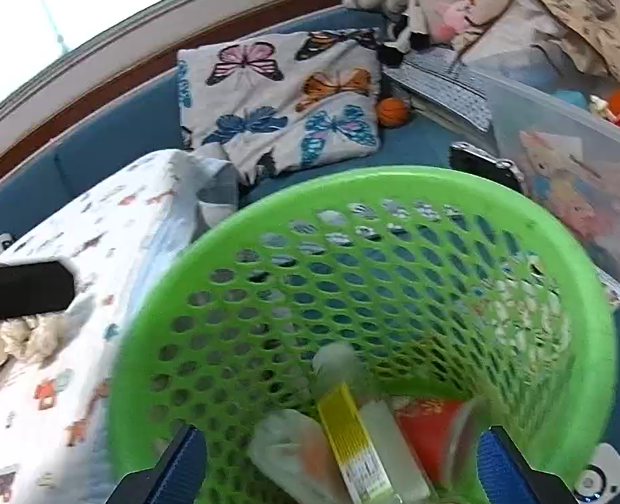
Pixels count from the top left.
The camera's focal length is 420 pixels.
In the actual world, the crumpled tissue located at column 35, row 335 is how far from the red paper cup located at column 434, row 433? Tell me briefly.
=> Looks like 13 in.
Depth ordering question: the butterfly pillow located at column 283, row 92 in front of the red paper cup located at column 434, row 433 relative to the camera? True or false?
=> False.
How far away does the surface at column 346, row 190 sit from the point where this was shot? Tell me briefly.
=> It's about 12 in away.
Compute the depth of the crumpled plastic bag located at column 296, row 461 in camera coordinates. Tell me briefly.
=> Roughly 11 in from the viewpoint.
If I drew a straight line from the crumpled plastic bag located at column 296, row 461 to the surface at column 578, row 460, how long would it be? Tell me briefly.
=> Somewhere around 8 in.
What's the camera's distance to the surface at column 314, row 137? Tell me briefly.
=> That's 42 in.
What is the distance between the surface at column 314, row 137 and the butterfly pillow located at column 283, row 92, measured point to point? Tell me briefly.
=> Looks like 7 in.
